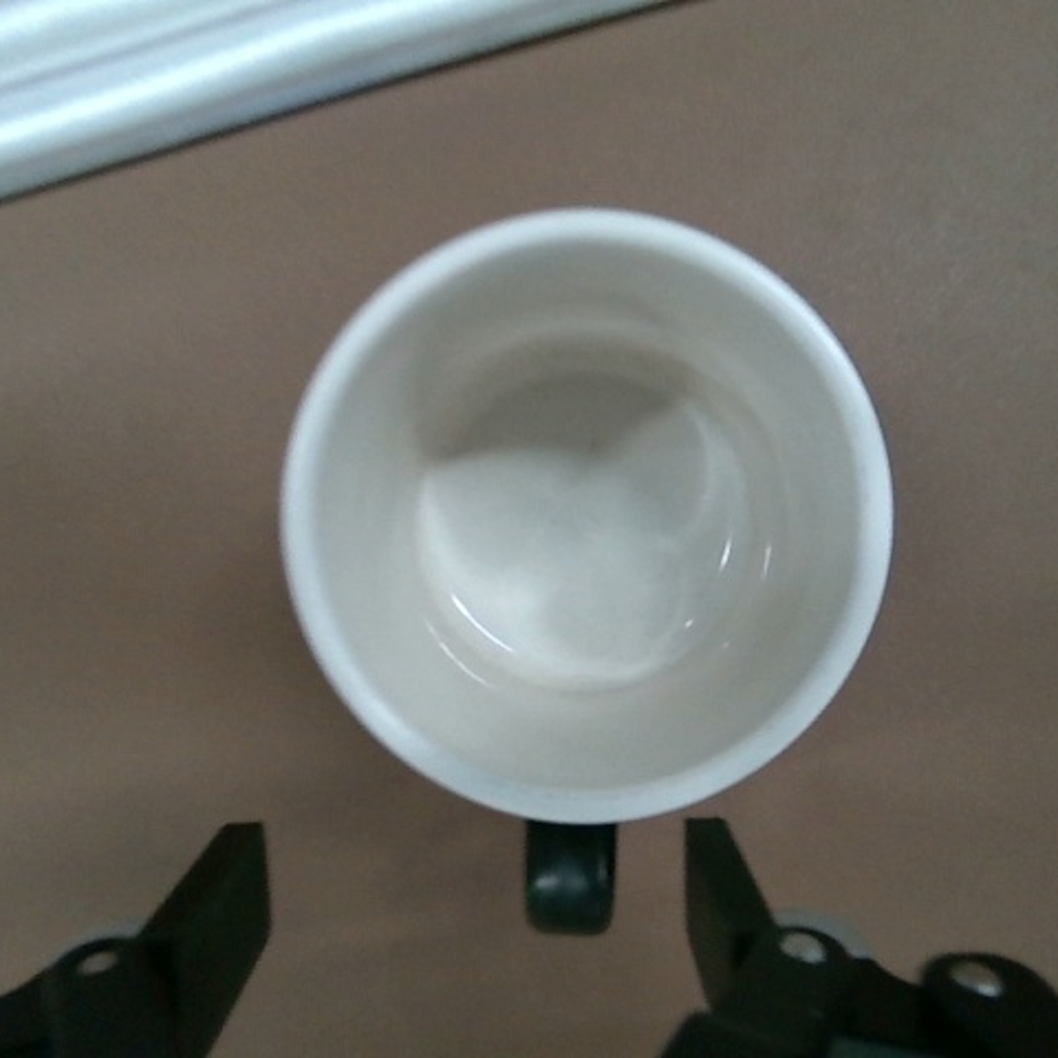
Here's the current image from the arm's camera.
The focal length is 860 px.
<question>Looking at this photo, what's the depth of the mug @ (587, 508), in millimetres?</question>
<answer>204 millimetres</answer>
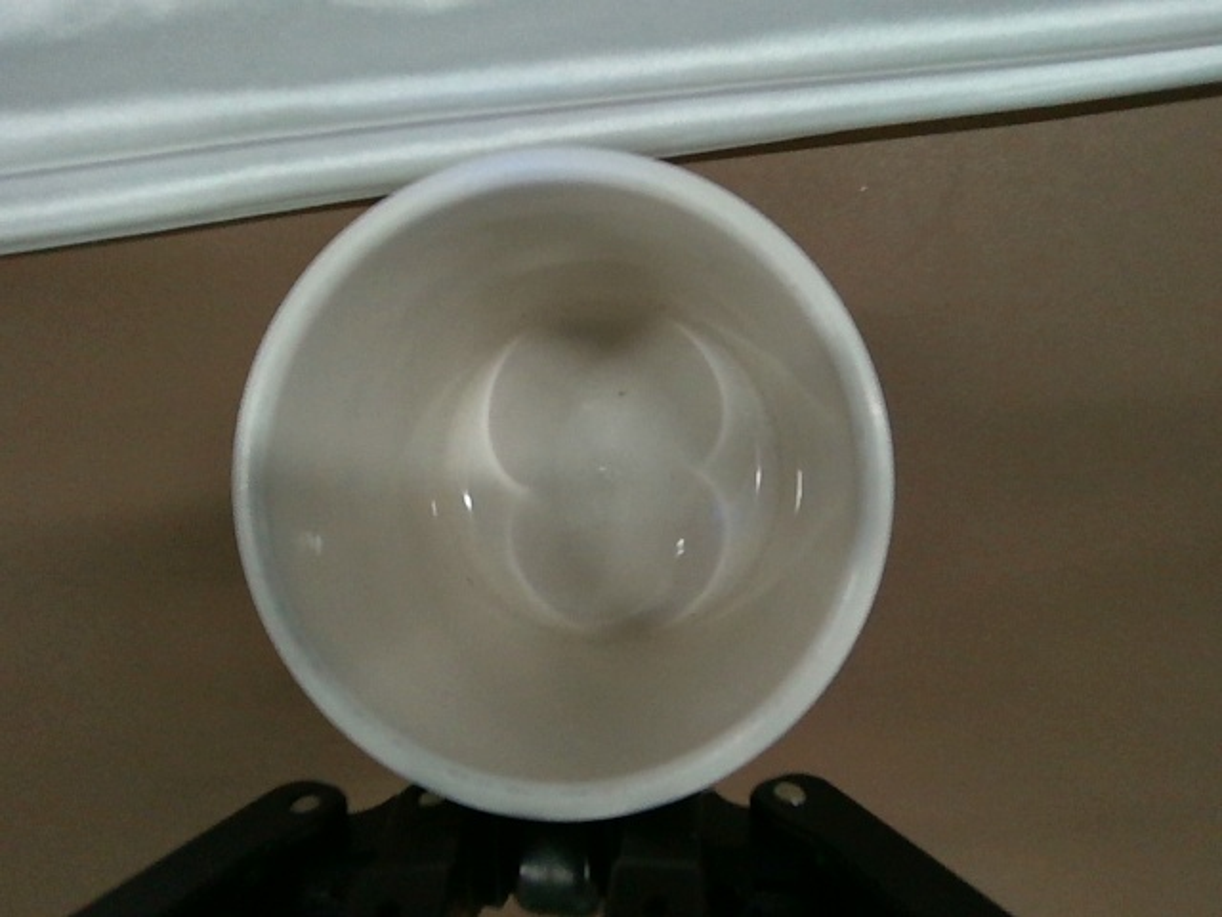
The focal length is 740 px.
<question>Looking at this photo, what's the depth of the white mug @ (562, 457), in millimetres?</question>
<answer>182 millimetres</answer>
